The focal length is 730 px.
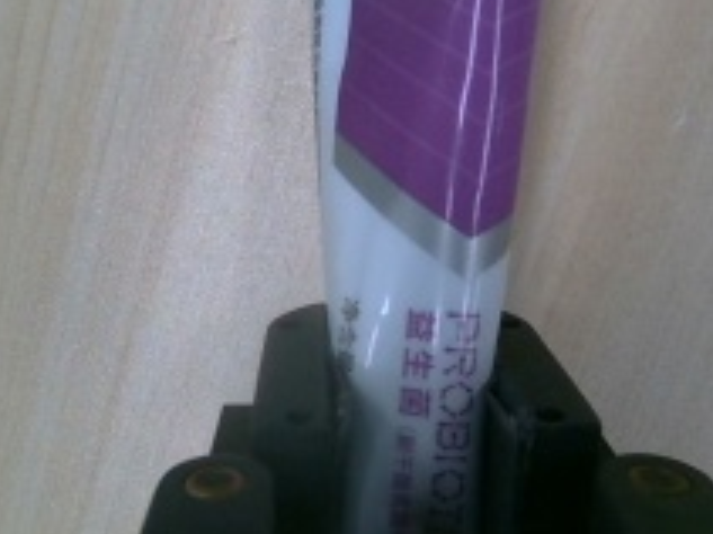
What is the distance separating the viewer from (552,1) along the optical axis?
109 mm

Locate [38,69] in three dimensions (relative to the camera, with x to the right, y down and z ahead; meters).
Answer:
(-0.051, -0.032, 0.117)

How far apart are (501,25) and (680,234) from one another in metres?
0.05

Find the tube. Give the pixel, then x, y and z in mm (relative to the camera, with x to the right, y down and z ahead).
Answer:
(417, 420), at (7, 17, 82)

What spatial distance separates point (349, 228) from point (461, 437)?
27mm

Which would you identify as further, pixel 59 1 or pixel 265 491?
pixel 59 1

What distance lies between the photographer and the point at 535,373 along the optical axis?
0.273ft

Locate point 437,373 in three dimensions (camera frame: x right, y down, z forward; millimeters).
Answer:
(9, 12, 81)

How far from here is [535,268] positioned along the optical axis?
0.365 feet

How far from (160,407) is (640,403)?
7.6cm

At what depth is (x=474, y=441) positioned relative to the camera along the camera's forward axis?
0.08m

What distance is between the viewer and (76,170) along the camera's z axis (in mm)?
117

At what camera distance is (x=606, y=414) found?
0.367 ft

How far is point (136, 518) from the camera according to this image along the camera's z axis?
4.79 inches

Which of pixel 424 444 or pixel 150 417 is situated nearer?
pixel 424 444

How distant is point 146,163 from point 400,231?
54 millimetres

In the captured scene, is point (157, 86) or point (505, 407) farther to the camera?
point (157, 86)

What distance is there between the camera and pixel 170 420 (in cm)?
11.9
